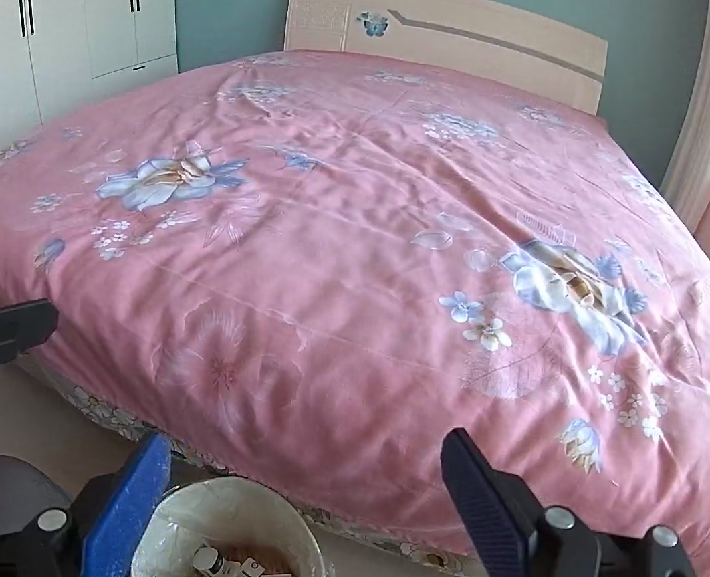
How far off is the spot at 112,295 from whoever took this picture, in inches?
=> Roughly 14.9 inches
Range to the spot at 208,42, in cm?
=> Roughly 231.1 centimeters
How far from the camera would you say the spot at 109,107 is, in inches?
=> Roughly 38.4 inches
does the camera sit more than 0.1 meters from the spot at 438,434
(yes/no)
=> Yes
